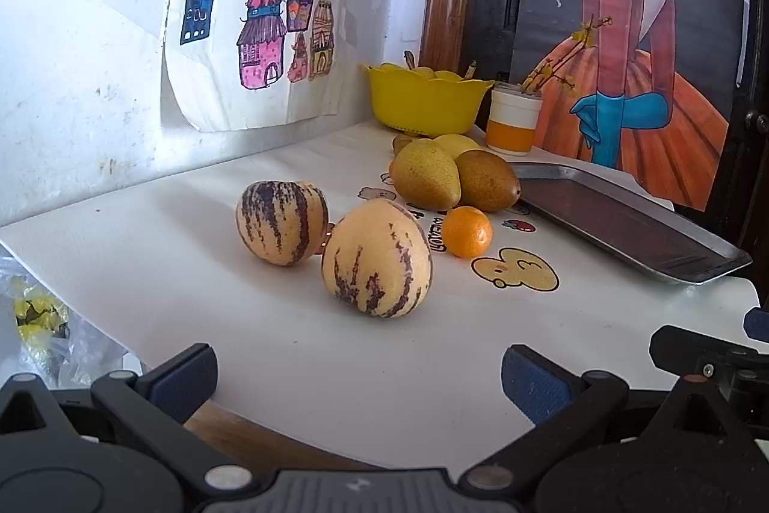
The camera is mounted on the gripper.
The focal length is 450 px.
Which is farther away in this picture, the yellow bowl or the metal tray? the yellow bowl
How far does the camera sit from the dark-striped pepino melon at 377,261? about 19.1 cm
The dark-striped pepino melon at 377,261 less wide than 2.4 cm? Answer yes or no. no
